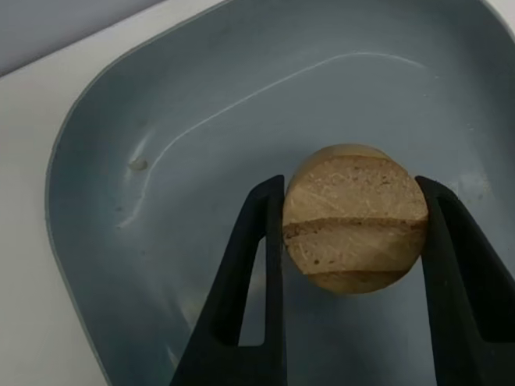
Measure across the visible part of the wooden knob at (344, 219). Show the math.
True size ≈ 3.1 cm
Opposite edges: (282, 219), (427, 219)
Apparent size = 427 − 282 = 145 px
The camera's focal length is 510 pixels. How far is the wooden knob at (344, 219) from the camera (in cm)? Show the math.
Distance from the camera = focal length × true size / apparent size = 510 × 3.1 / 145 = 10.9 cm
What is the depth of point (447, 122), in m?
0.15
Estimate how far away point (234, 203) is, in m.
0.16
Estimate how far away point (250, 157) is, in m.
0.16
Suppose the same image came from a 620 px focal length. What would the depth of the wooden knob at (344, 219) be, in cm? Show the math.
Distance from the camera = focal length × true size / apparent size = 620 × 3.1 / 145 = 13.3 cm
